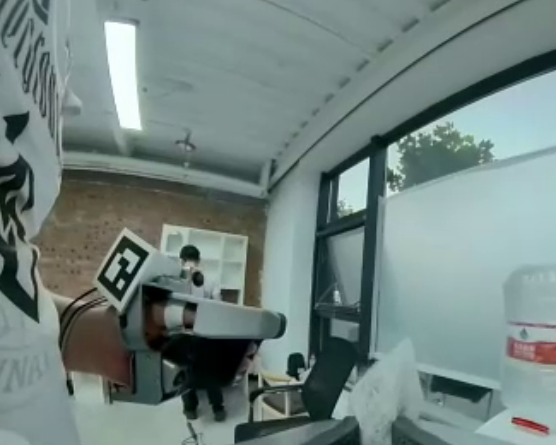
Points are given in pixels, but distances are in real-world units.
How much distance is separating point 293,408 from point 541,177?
6.570ft

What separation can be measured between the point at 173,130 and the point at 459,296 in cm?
324.5

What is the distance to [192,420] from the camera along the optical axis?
2130mm

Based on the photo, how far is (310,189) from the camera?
308.6 centimetres

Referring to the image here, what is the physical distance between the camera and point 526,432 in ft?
0.966

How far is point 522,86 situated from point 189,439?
136.42 inches

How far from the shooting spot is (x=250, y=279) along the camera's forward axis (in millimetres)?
3732

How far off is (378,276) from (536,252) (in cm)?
119.4

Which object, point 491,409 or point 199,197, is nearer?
point 491,409

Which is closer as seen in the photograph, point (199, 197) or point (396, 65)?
point (396, 65)

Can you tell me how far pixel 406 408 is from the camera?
0.078 m

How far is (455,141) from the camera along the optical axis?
1.461m

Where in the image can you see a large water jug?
(550, 343)

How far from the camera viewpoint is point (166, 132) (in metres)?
3.122

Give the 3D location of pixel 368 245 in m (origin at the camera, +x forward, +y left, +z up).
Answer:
(1.974, -0.706, -0.167)

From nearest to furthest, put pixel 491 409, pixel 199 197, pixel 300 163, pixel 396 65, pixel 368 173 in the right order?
pixel 491 409
pixel 396 65
pixel 368 173
pixel 300 163
pixel 199 197

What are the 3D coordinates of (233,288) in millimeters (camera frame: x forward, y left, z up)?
(3474, 609, -840)

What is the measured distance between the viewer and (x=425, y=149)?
68.21 inches
